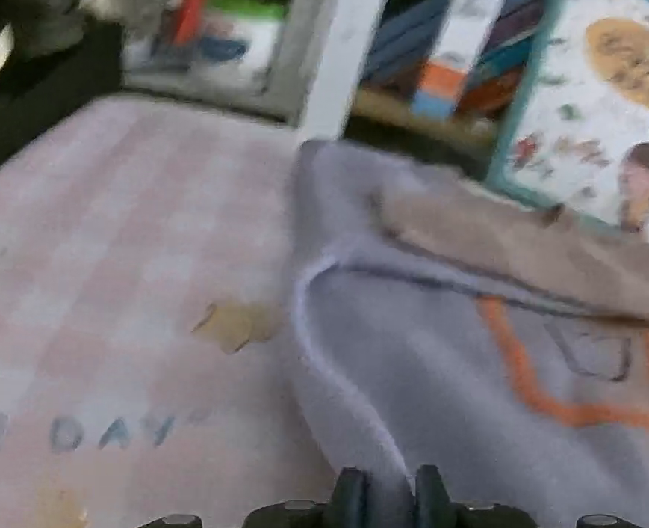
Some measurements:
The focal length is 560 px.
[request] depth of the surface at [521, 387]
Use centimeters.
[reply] 26.2 centimeters.
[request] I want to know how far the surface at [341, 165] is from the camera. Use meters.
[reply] The camera is 0.415 meters from the surface at [341, 165].
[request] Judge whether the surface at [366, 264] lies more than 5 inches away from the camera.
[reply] yes
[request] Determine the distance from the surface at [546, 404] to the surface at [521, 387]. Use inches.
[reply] It's about 0.6 inches.
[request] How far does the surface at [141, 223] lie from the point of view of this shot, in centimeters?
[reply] It's about 31.7 centimeters away.
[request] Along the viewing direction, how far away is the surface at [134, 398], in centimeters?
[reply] Maybe 20.9 centimeters.
